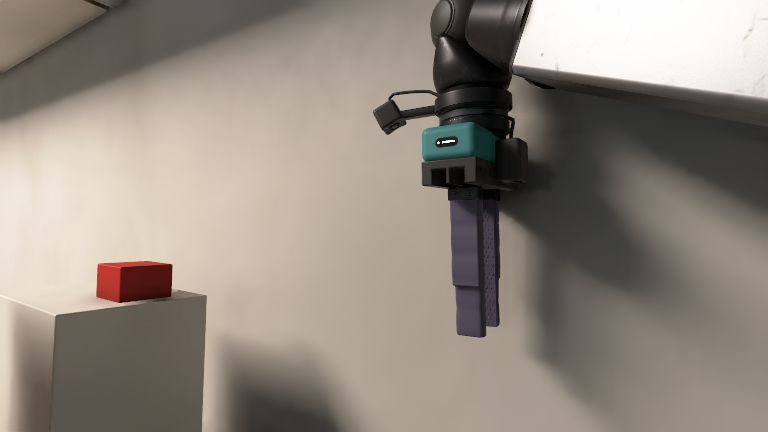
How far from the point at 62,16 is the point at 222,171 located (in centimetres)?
72.7

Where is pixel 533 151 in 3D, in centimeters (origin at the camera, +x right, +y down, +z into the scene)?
(15.3, -6.6, 42.9)

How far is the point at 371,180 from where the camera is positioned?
543 millimetres

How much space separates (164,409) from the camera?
0.488 metres

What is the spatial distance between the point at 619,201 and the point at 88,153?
3.783 ft

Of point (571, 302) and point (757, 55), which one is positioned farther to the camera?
point (571, 302)

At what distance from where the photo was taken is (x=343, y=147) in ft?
1.875

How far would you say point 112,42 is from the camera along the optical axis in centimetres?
97.9

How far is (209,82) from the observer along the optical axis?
0.754 metres

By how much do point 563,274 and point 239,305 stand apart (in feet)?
1.650

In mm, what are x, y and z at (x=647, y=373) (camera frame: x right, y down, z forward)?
(231, 138, 367)

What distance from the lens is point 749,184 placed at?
0.333 metres

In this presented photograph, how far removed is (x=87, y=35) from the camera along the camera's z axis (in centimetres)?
106.0

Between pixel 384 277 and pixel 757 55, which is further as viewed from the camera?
pixel 384 277

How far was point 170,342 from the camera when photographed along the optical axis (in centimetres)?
49.3

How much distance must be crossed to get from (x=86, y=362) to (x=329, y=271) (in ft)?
0.927

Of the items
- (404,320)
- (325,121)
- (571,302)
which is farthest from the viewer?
(325,121)

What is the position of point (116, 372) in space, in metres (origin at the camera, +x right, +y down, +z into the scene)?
(-0.285, 0.166, 0.445)

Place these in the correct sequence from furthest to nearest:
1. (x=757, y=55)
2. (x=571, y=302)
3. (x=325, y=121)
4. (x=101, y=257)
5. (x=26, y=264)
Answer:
(x=26, y=264) → (x=101, y=257) → (x=325, y=121) → (x=571, y=302) → (x=757, y=55)

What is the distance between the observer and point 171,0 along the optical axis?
2.748ft

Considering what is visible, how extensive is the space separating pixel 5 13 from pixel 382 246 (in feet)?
3.853

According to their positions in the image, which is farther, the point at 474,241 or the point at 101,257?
the point at 101,257

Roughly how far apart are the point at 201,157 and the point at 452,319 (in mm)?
547
